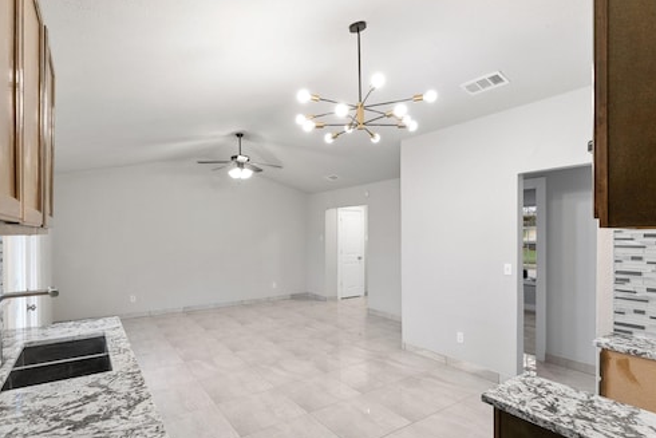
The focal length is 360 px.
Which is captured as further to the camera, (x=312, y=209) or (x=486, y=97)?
(x=312, y=209)

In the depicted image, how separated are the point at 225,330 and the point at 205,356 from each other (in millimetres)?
1220

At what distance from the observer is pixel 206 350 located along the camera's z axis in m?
4.63

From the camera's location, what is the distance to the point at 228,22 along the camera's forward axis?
2193mm

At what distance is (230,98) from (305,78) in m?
0.82

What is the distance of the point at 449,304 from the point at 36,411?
3.81m

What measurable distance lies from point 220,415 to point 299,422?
0.69 m

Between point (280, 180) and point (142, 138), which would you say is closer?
point (142, 138)

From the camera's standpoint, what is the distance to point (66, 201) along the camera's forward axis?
19.1ft

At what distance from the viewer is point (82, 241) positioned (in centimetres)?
597

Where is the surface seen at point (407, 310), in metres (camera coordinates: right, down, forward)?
(1.01, 1.18, 4.60)

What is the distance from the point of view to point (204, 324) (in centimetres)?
589

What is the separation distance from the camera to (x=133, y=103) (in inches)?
130

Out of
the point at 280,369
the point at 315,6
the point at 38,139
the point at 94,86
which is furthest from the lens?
the point at 280,369

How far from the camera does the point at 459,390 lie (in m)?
3.45

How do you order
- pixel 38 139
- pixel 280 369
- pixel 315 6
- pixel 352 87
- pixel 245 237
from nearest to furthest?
pixel 38 139
pixel 315 6
pixel 352 87
pixel 280 369
pixel 245 237

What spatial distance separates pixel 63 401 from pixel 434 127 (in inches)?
159

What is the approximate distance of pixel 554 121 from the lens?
3.30 meters

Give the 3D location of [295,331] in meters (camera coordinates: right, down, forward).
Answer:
(-0.52, 1.78, 5.54)

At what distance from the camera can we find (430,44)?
8.80 feet

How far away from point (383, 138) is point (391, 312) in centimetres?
321

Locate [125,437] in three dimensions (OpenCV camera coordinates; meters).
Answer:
(-0.61, 0.66, 1.03)

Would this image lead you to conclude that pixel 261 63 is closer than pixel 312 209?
Yes
